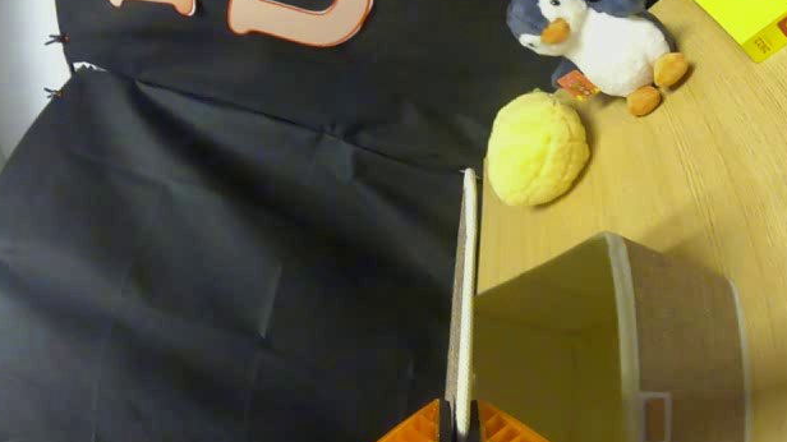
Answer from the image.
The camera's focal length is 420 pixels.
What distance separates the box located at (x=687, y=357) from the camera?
Maybe 22.5 centimeters.

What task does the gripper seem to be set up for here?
Possibly putting toys into a box

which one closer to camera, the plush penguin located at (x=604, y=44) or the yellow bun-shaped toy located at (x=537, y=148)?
The plush penguin is the nearer one.

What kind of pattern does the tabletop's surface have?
Light wood grain

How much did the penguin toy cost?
The photo doesn't show what the penguin cost, so I can't tell.

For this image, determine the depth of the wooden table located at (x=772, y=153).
I'd estimate 30.1 centimeters.

